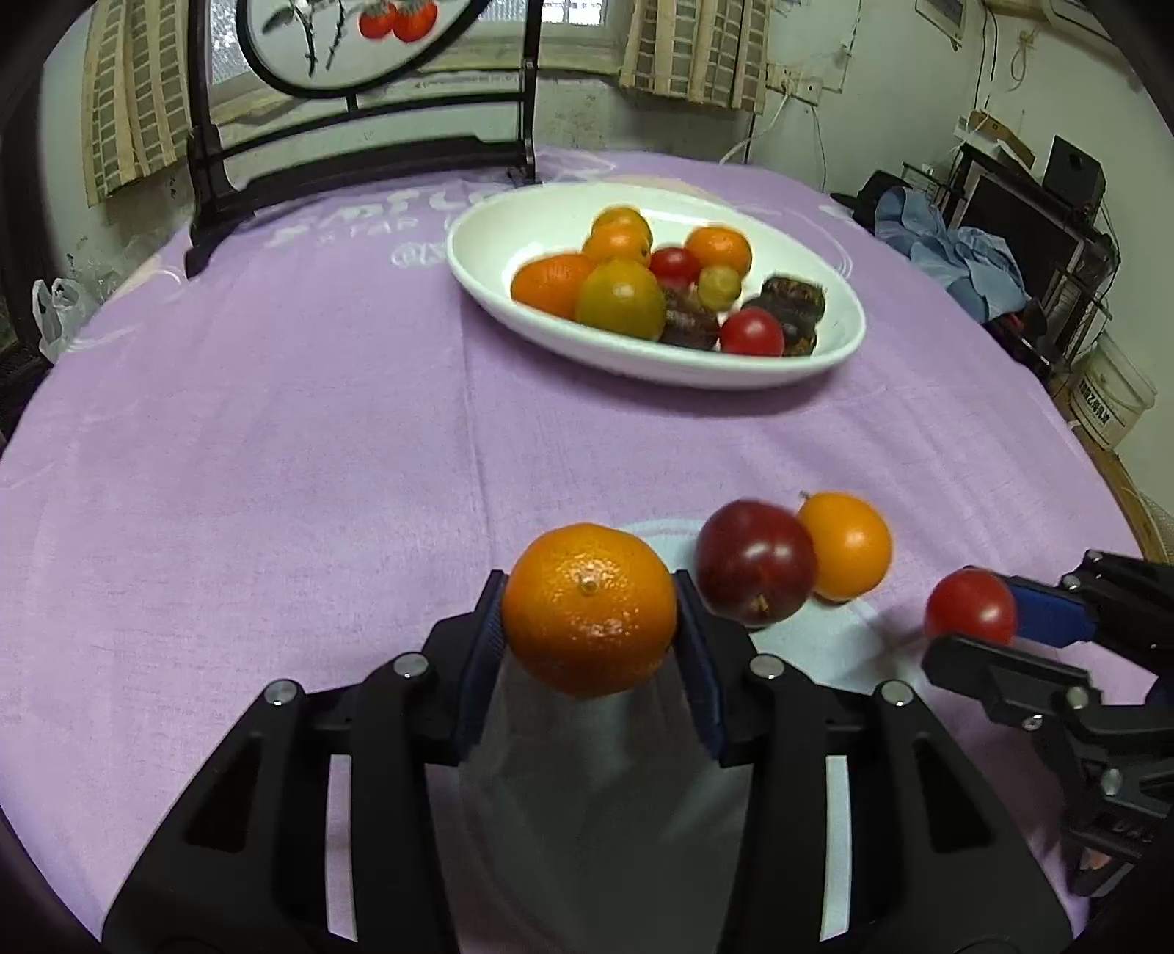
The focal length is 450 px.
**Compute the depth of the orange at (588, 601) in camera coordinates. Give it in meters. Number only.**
0.094

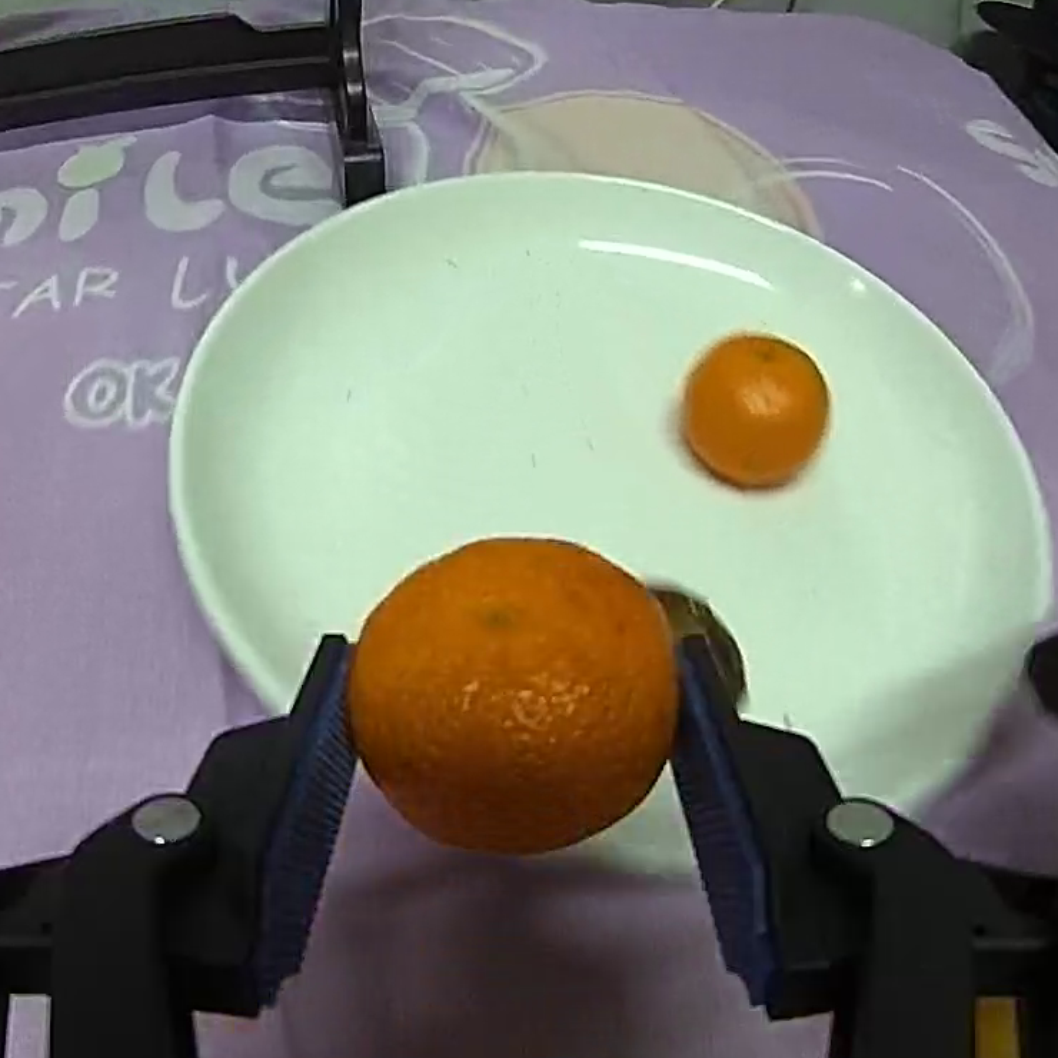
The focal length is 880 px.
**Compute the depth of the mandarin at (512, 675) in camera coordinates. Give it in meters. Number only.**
0.095

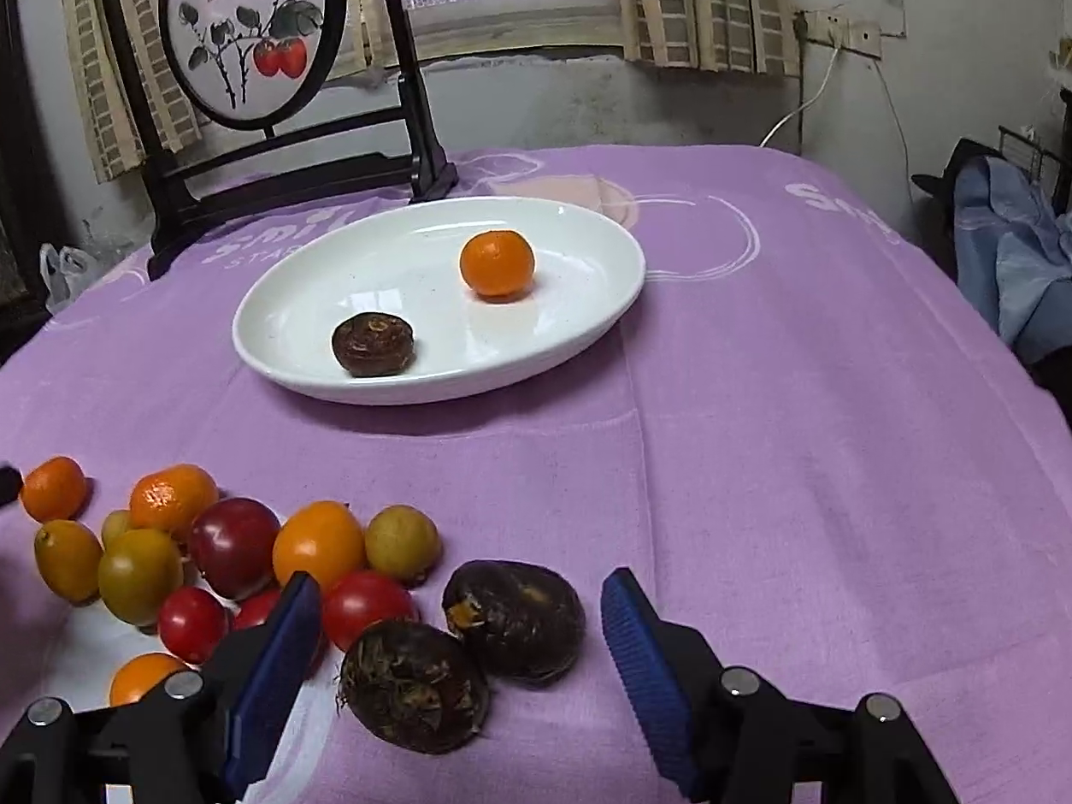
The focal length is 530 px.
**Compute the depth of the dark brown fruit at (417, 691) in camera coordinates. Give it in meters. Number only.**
0.129

